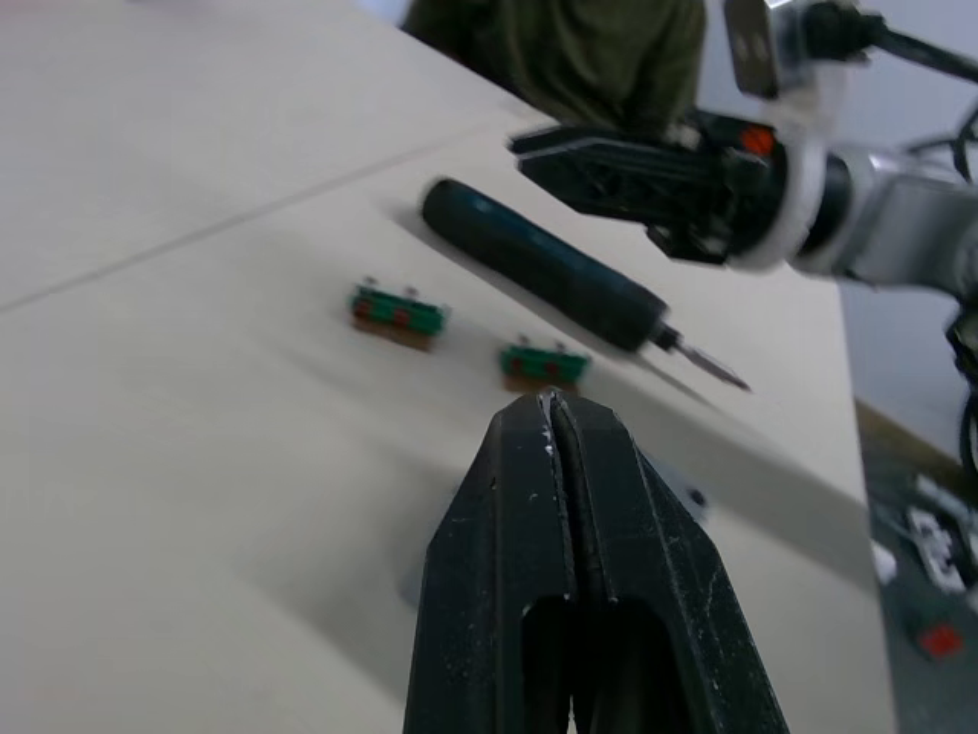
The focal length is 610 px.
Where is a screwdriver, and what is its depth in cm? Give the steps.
Pixel: (553, 289)
Edges: (425, 198), (749, 388)
Apparent size = sqrt((749 - 425)**2 + (388 - 198)**2) = 376 px
Actual size ~ 23.7 cm
Distance = focal length * actual size / apparent size = 610 * 23.7 / 376 = 38.4 cm
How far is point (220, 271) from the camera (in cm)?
28.8
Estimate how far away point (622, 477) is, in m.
0.069
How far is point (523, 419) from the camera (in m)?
0.081
